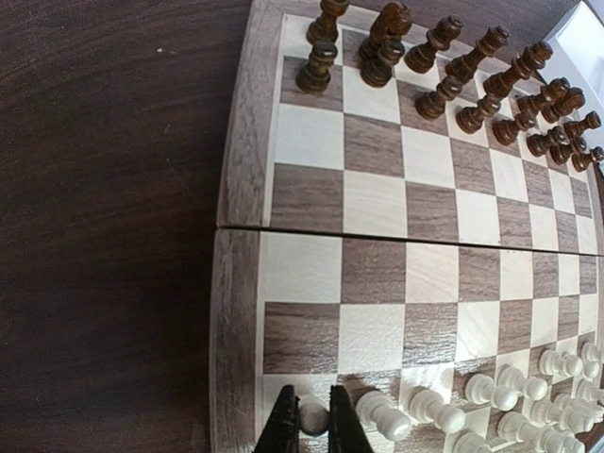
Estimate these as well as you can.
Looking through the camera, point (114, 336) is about 127 mm away.
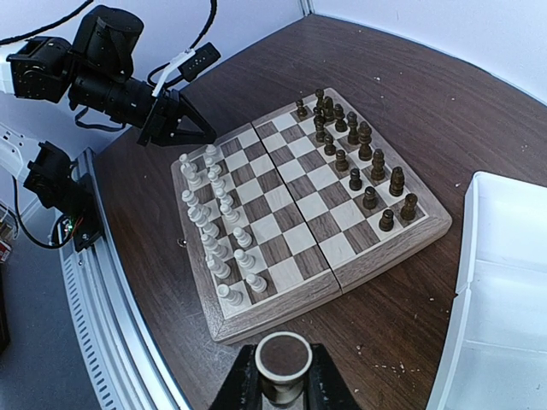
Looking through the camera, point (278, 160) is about 380 mm away.
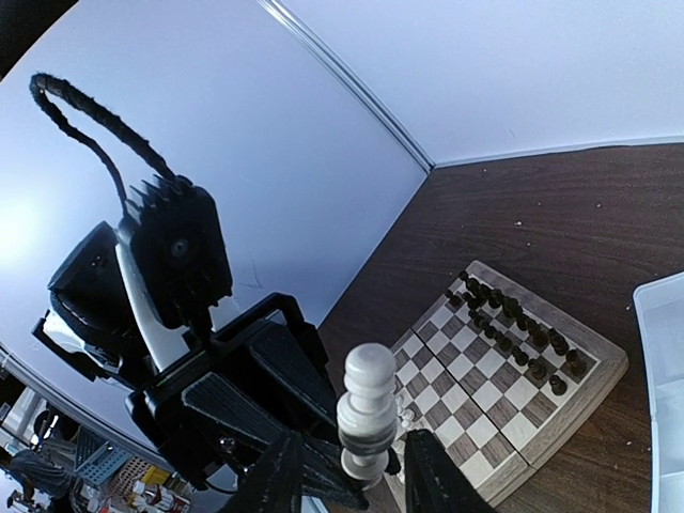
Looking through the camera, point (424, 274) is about 643 mm away.
